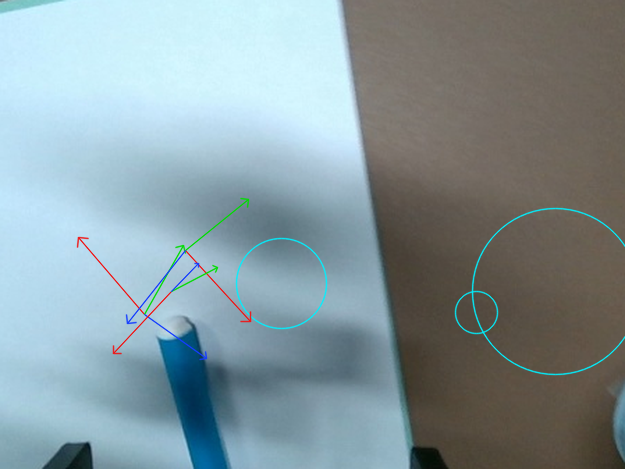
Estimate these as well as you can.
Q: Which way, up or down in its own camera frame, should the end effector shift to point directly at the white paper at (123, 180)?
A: Up
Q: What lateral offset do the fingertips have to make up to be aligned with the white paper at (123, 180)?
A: Left by 0.060 m
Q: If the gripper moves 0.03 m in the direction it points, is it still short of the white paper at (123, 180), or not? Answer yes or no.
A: Yes
